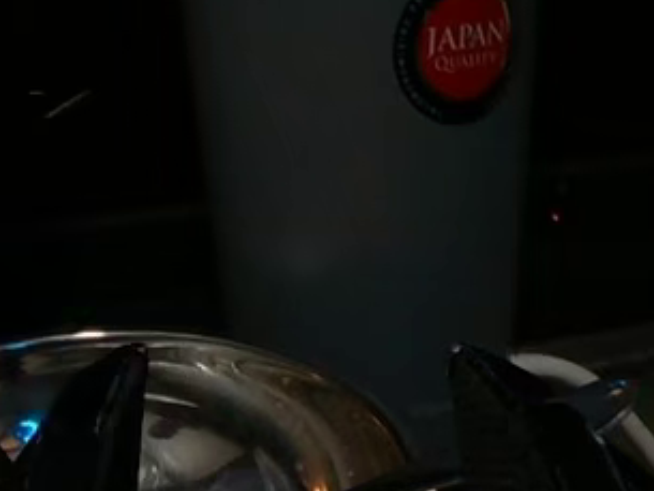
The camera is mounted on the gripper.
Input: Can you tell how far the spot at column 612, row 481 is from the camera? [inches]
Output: Approximately 3.2 inches
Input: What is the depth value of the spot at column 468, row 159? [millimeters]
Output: Approximately 282 millimeters
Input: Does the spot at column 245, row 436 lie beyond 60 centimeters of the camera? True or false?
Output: False
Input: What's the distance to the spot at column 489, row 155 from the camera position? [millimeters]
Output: Approximately 287 millimeters
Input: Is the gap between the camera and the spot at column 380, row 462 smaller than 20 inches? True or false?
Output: True
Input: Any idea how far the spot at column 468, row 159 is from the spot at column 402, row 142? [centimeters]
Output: Approximately 2.5 centimeters
